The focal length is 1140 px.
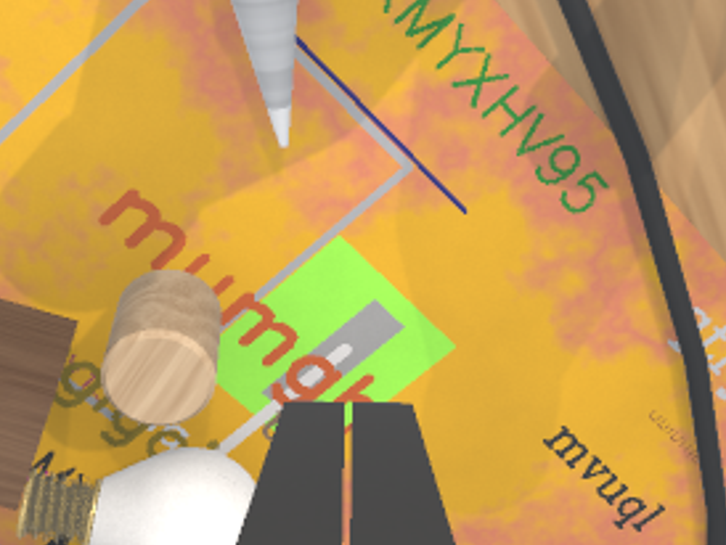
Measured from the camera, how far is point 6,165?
0.26 meters

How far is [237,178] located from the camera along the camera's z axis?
0.855 ft

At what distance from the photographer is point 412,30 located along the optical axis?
24.7 centimetres

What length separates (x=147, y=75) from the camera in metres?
0.25
